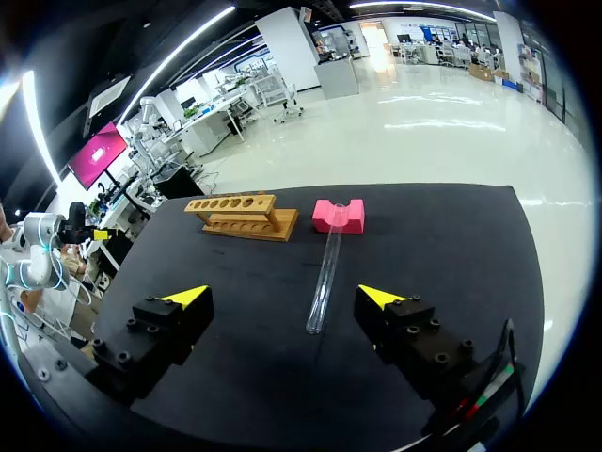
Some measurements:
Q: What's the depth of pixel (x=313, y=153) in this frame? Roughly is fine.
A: about 2.1 metres
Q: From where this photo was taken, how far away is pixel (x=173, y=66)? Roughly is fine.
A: about 3.6 metres
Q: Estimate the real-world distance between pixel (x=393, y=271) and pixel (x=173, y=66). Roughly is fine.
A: about 6.4 metres
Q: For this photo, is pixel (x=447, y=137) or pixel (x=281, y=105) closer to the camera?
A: pixel (x=447, y=137)
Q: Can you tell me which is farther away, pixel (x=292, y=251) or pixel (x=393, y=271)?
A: pixel (x=292, y=251)
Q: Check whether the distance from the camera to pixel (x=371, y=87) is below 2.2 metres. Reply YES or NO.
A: NO
